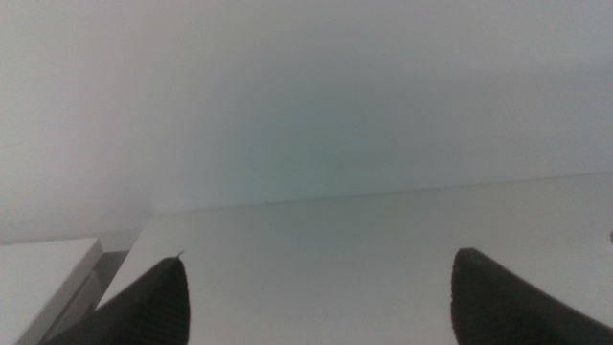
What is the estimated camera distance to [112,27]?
0.555 meters

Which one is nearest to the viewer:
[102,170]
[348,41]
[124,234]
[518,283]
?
[518,283]

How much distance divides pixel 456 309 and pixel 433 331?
29.9cm

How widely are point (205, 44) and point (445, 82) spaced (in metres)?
0.332

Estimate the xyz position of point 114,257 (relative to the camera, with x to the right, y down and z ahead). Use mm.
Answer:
(-270, 113, 598)

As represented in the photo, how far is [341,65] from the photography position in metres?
0.591

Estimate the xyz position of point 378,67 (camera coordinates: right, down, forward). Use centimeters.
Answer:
(9.3, -14.7, 59.5)

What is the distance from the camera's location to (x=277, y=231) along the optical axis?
57.9 cm

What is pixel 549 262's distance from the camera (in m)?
0.464

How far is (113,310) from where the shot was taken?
0.288 ft

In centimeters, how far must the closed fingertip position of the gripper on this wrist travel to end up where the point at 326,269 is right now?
37.8

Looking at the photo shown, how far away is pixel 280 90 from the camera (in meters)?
0.599

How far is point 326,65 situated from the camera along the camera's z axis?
1.934 ft

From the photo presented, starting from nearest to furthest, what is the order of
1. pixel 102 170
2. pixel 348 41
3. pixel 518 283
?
pixel 518 283 → pixel 348 41 → pixel 102 170

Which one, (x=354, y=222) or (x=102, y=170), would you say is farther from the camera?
(x=102, y=170)

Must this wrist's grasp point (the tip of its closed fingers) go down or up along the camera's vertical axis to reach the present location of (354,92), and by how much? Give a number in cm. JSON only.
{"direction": "up", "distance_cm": 14.4}

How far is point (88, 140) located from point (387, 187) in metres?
0.439

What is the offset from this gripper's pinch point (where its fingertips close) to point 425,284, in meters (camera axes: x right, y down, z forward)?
(0.114, 0.084, 0.330)

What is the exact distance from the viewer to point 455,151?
0.651 m

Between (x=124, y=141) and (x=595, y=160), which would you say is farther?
(x=595, y=160)

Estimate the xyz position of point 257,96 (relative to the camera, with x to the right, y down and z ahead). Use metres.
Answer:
(-0.075, -0.109, 0.601)

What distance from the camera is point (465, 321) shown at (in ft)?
0.360

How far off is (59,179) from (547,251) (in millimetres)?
649

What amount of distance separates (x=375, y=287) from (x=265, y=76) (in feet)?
1.033

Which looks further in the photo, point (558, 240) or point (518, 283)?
point (558, 240)

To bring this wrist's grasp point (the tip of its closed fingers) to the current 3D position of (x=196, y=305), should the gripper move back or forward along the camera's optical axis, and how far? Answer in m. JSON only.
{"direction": "forward", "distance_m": 0.330}

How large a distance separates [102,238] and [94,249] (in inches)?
3.84
